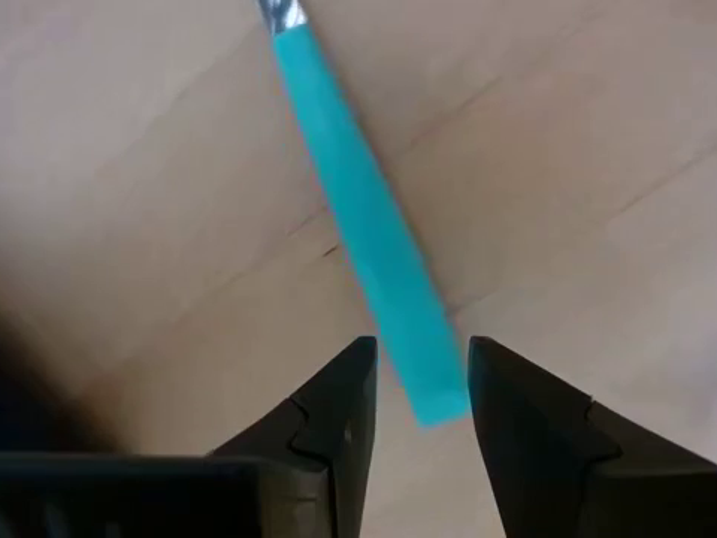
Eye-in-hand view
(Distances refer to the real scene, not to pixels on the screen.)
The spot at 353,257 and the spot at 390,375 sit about 41 millimeters from each other.
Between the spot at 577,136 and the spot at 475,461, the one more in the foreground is the spot at 577,136.
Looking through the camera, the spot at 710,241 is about 134 millimeters away.
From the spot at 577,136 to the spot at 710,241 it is 50 millimeters.
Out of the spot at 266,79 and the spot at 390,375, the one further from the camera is the spot at 390,375.
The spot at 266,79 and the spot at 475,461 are 135 millimeters apart.
